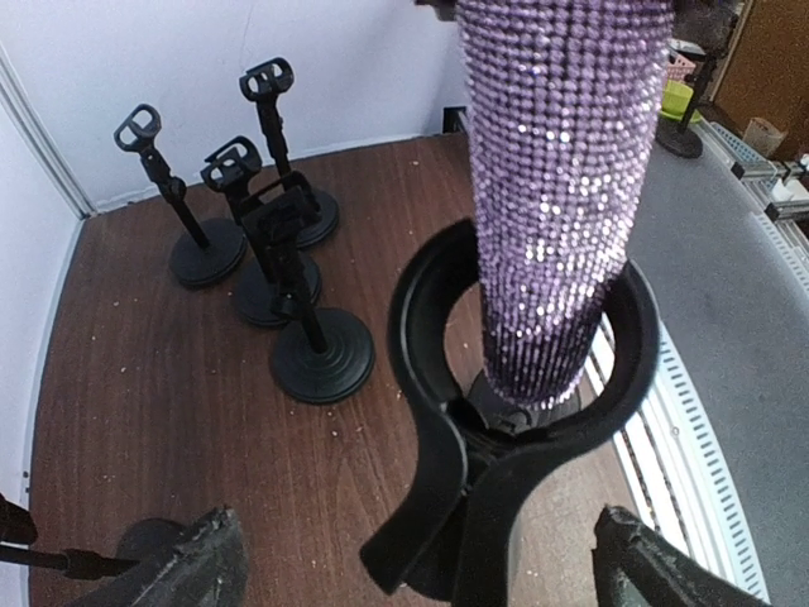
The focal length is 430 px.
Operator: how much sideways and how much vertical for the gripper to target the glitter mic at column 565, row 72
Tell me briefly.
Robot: I'd say 21 millimetres right and 97 millimetres up.
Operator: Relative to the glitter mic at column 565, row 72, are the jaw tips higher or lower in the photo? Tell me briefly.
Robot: In the photo, the jaw tips appear lower than the glitter mic at column 565, row 72.
